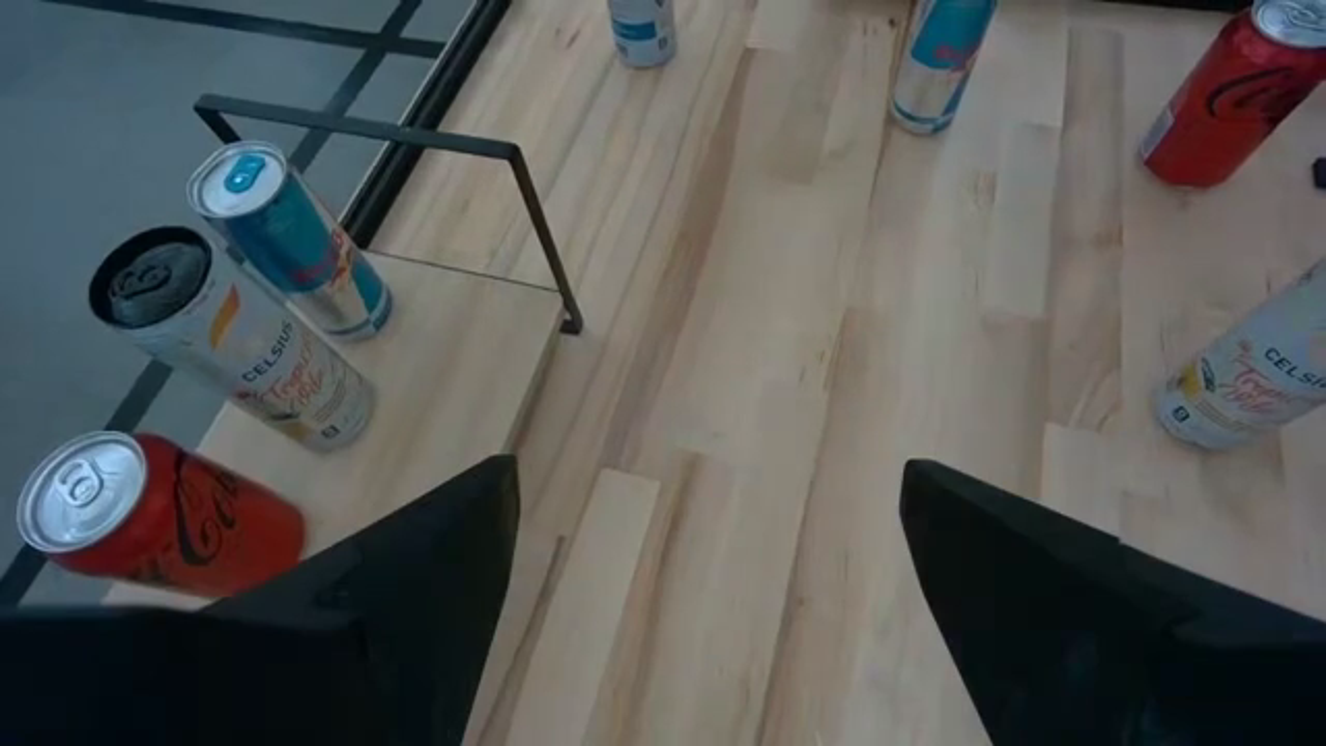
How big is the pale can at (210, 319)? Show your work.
Real size ≈ 16.0 cm
Endpoints: (113, 251), (363, 428)
Size in pixels = √((363 - 113)² + (428 - 251)²) = 306 px
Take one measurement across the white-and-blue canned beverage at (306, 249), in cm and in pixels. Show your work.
Real size ≈ 13.8 cm
Endpoints: (213, 156), (383, 326)
Size in pixels = √((383 - 213)² + (326 - 156)²) = 240 px
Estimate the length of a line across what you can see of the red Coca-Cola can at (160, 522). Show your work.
Real size ≈ 6.5 cm
Endpoints: (150, 583), (175, 444)
Size in pixels = √((175 - 150)² + (583 - 444)²) = 141 px
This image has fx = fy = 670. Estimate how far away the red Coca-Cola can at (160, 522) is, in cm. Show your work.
Depth = focal length · real size / size in pixels = 670 · 6.5 / 141 = 30.9 cm
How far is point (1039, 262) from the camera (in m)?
0.493
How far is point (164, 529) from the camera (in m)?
0.297
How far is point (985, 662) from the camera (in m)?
0.086
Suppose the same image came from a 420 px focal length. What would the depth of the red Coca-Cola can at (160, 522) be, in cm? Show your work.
Depth = focal length · real size / size in pixels = 420 · 6.5 / 141 = 19.4 cm
